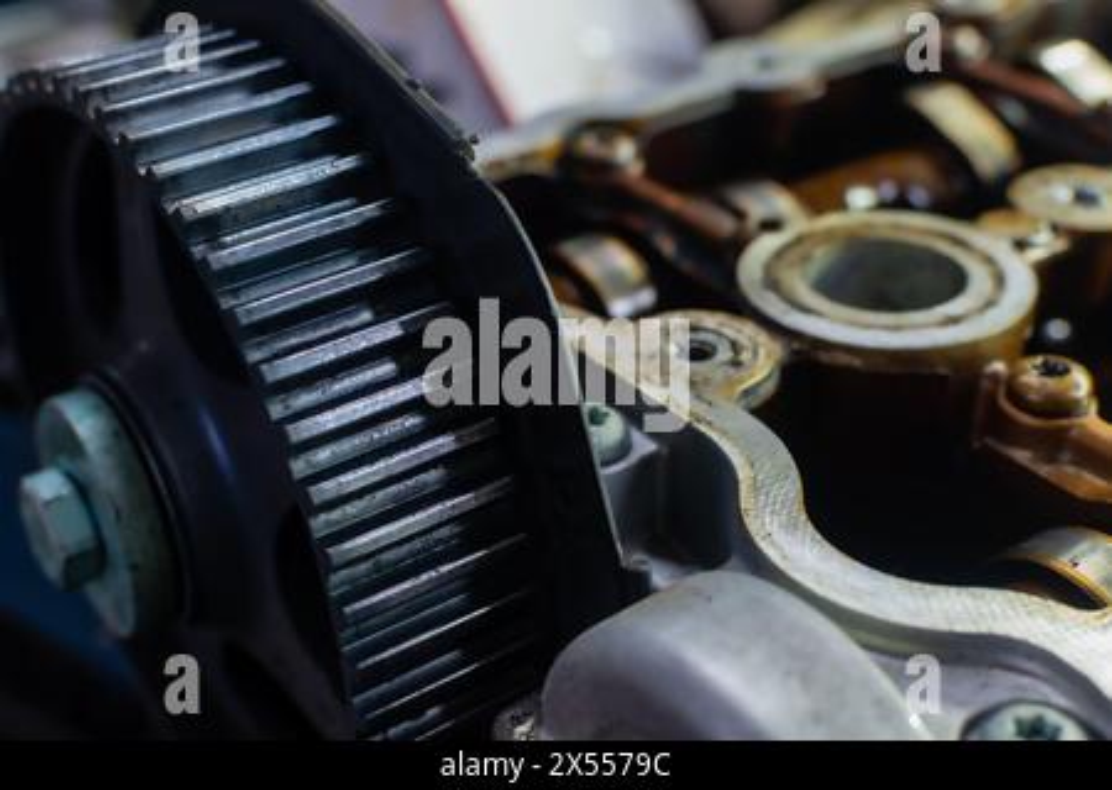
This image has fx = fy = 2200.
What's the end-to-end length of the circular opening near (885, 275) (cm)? 2.2 cm.
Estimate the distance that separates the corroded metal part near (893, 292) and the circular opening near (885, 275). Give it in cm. 0.3 cm.
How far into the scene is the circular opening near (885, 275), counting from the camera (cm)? 30.2 cm.
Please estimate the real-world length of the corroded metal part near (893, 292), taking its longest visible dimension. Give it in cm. 4.0 cm.
